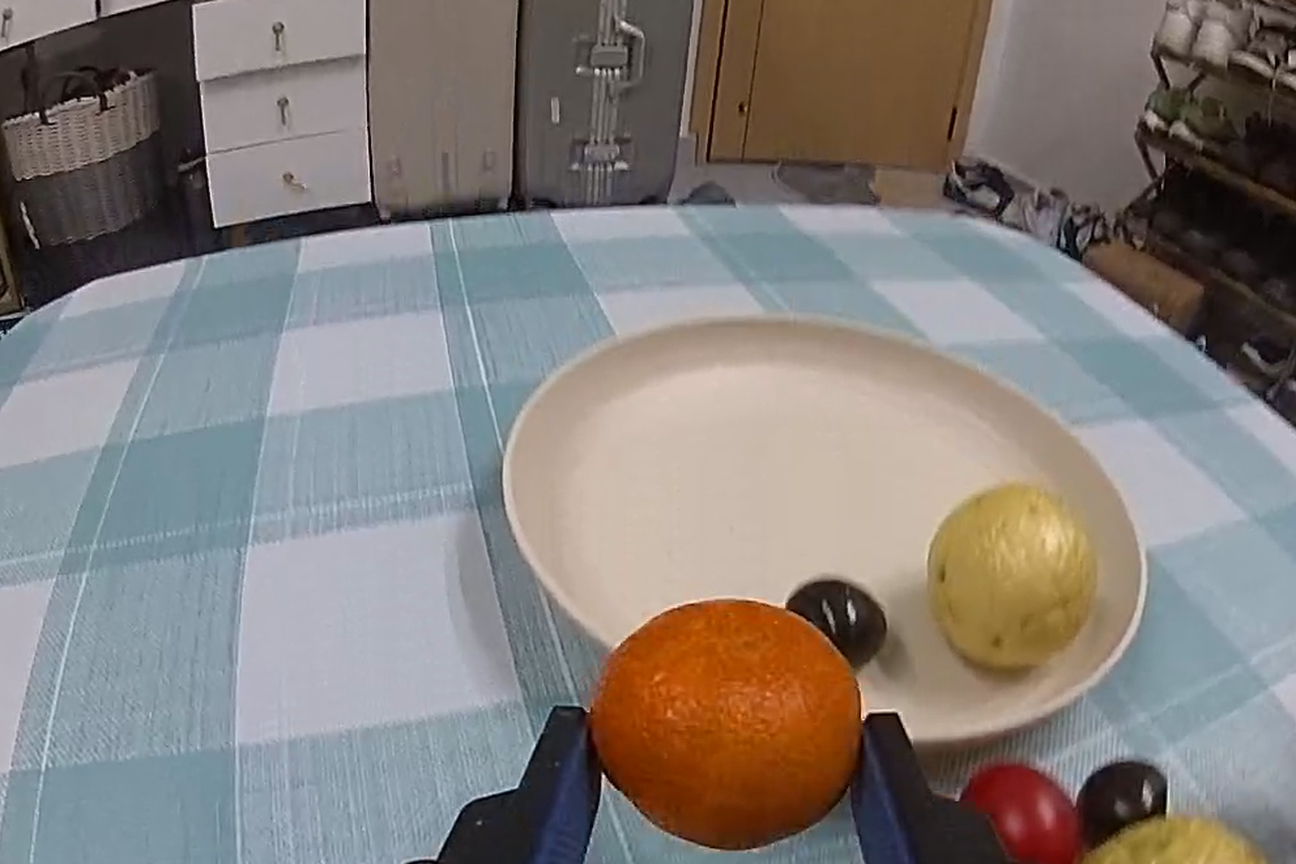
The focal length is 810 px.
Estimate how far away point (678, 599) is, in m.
0.22
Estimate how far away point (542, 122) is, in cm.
144.9
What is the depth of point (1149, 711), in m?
0.21
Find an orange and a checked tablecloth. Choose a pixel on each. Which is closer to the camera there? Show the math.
Orange: pixel (728, 719), depth ≈ 10.5 cm
Checked tablecloth: pixel (131, 539), depth ≈ 21.3 cm
Comparison: 10.5 < 21.3
Closer to the camera: orange
